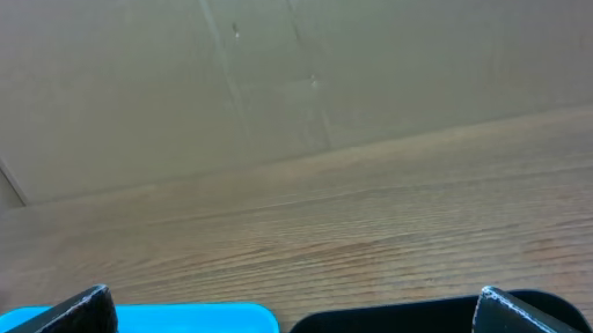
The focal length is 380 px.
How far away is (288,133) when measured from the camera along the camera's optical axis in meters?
0.671

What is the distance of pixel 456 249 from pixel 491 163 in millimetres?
165

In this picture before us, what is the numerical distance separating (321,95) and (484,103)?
249 millimetres

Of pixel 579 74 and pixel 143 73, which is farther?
pixel 143 73

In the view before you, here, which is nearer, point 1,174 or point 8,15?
point 8,15

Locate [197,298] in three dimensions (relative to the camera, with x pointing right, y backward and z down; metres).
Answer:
(-0.108, -0.409, 0.146)

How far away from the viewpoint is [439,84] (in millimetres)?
567

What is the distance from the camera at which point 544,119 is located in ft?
1.715

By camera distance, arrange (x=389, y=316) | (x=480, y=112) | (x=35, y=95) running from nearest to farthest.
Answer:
(x=389, y=316) → (x=480, y=112) → (x=35, y=95)

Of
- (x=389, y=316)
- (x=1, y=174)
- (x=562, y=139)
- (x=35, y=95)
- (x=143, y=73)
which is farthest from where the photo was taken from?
(x=1, y=174)

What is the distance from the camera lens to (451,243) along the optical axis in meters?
0.366

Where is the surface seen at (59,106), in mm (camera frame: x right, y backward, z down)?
(-498, -781, -125)

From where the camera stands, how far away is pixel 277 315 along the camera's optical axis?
352mm

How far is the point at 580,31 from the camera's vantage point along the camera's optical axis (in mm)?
493

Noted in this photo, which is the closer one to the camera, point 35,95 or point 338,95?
point 338,95

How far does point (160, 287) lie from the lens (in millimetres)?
451

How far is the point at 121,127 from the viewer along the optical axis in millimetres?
763

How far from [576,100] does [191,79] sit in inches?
23.73

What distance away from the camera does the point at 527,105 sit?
549mm

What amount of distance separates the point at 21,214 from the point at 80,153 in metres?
0.245

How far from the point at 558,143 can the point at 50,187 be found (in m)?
1.028

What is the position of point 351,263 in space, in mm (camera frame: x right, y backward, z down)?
(56, -385, 99)

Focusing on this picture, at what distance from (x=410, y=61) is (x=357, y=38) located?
0.286 feet
